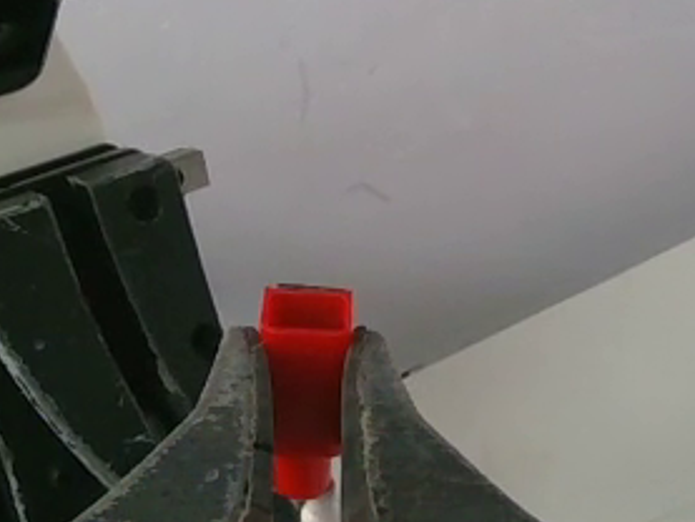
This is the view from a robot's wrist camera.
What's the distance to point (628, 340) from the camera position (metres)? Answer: Maybe 0.666 m.
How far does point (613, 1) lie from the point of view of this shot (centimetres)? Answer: Approximately 70.7 cm.
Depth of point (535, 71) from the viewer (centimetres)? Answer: Close to 72.3 cm.
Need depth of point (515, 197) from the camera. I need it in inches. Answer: Looks like 30.2 in.
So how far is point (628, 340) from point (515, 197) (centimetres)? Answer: I get 15.5 cm.
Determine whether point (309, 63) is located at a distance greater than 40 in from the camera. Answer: No.
